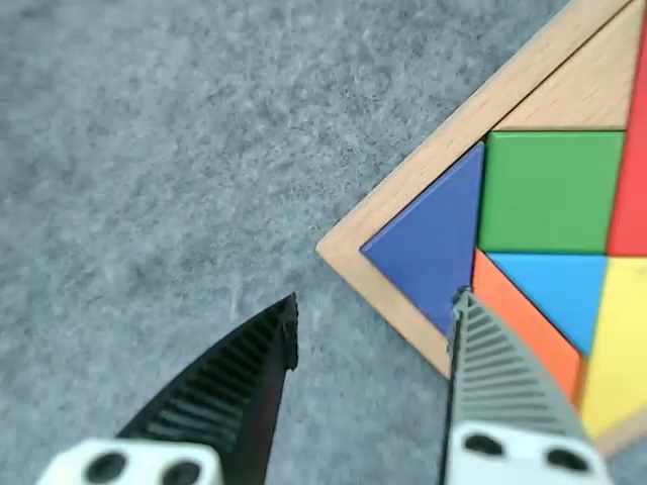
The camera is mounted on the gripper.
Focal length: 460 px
Prompt: Do you know how wide the green square is?
Response: Somewhere near 3.5 cm.

Prompt: What is the depth value of the violet-blue triangle?
Response: 13.9 cm.

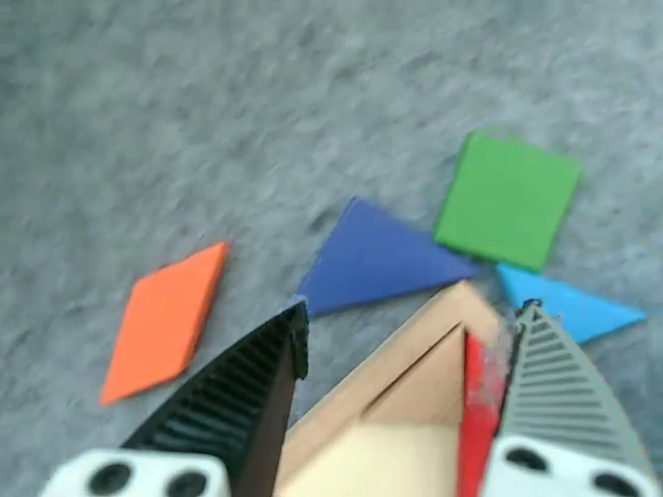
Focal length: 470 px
Prompt: What is the depth value of the dark blue triangle @ x=378, y=260?
Response: 14.9 cm.

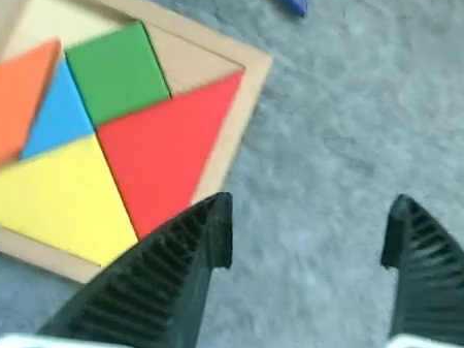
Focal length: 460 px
Prompt: What is the depth value of the green square?
Response: 19.9 cm.

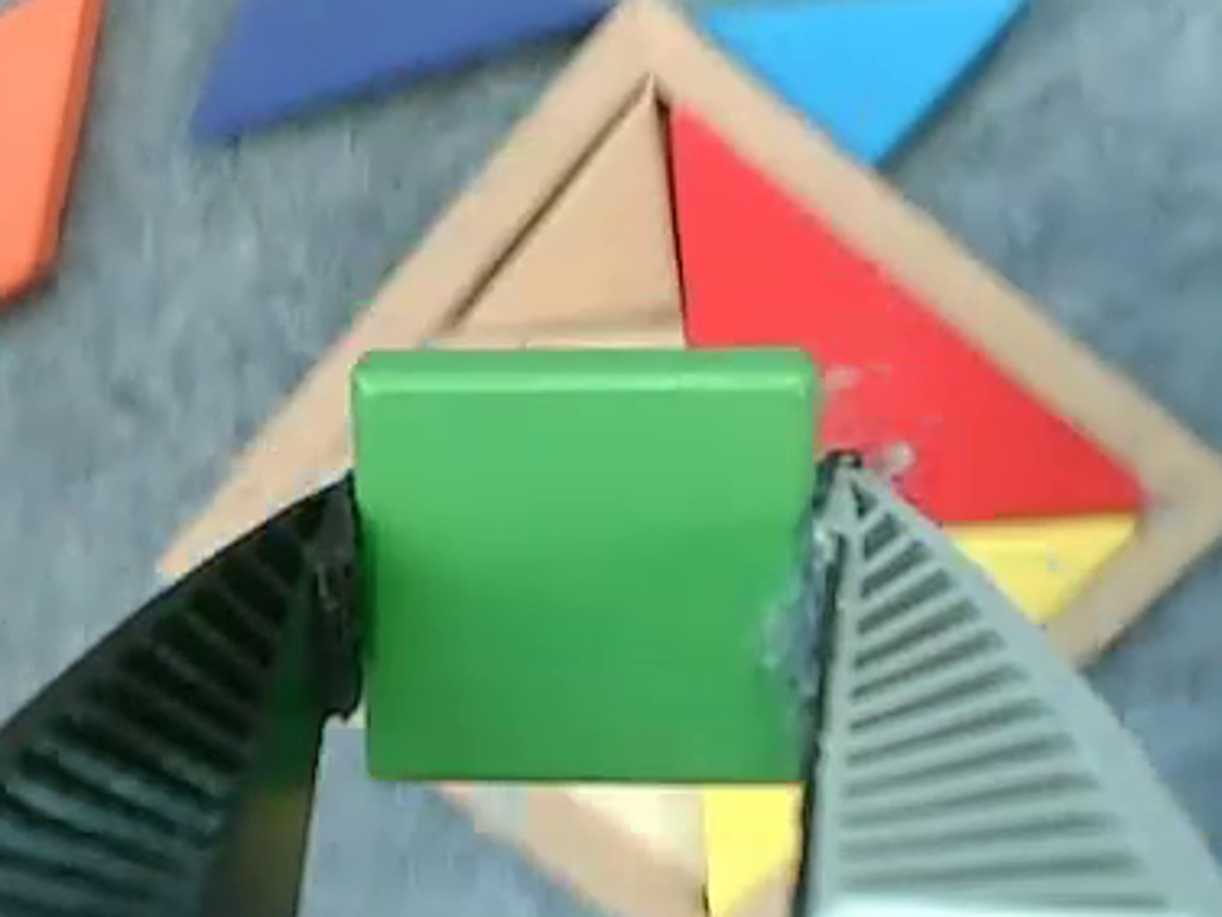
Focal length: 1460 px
Prompt: What is the depth value of the dark blue triangle @ x=375, y=4?
Response: 20.7 cm.

